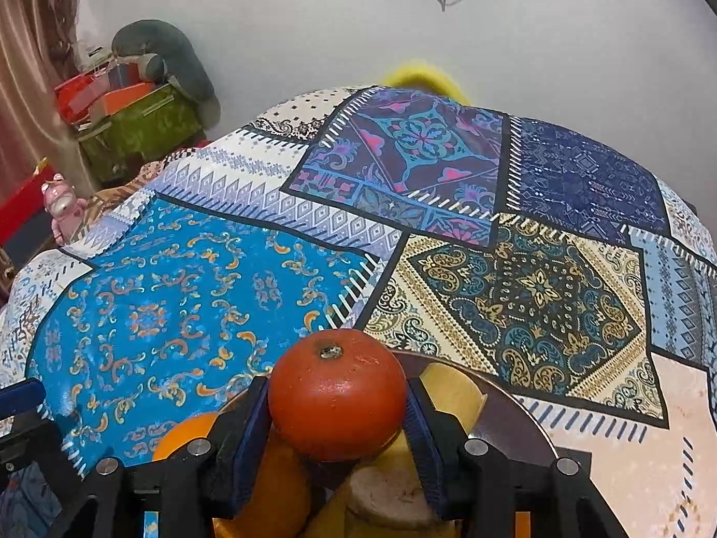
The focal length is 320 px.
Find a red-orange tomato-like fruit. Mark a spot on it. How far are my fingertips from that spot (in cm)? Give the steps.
Where the fingertips would meet: pixel (337, 397), depth ≈ 12.9 cm
Red-orange tomato-like fruit: pixel (337, 387), depth ≈ 9.5 cm
Forward = object depth - fingertip depth = 9.5 - 12.9 = -3.4 cm
Right of the fingertips ≈ 0.0 cm
Down from the fingertips ≈ -1.3 cm
Straight-line distance = √(forward² + right² + down²) = √((-3.4)² + 0.0² + (-1.3)²) = 3.6 cm
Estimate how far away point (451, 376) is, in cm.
13.0
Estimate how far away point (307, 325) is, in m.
0.20
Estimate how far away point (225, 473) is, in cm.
6.9
